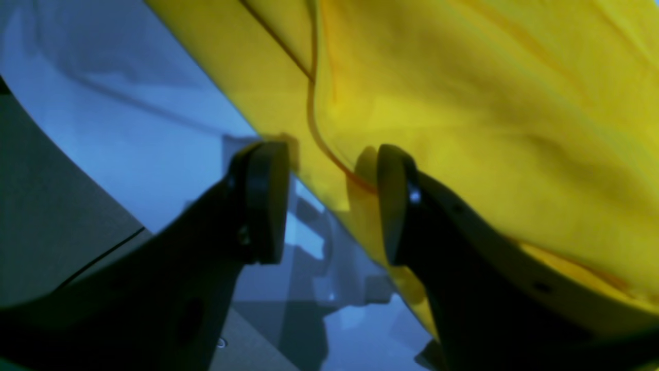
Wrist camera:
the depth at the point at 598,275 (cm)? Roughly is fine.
14 centimeters from the camera.
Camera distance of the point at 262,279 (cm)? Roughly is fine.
It's about 17 centimeters away.
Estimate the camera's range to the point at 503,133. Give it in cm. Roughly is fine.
About 14 centimeters from the camera.
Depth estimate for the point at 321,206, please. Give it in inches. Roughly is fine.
Approximately 6 inches.
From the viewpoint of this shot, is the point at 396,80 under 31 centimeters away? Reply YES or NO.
YES
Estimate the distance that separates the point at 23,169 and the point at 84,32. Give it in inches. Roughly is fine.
Somewhere around 44 inches.
